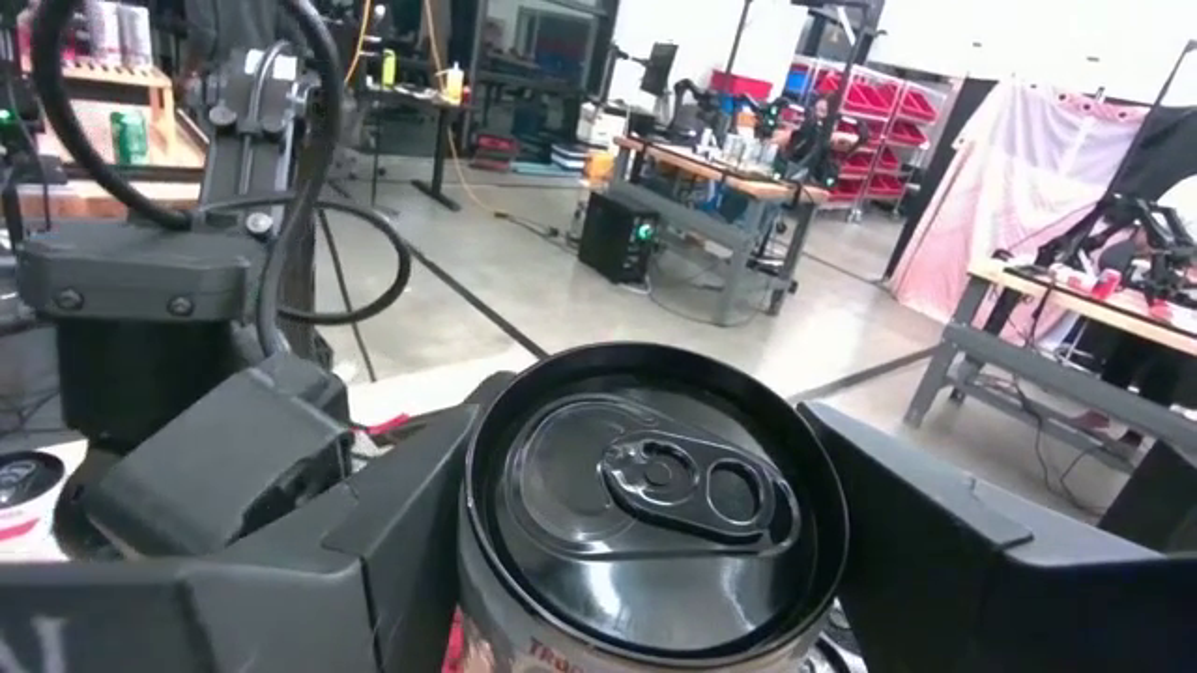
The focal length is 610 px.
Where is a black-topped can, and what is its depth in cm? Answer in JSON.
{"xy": [655, 513], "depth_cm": 8.3}
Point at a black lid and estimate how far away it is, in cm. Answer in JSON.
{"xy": [30, 468], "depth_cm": 43.9}
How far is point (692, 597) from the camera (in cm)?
7.8
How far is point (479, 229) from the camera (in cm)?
439.3
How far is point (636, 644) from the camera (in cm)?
7.4
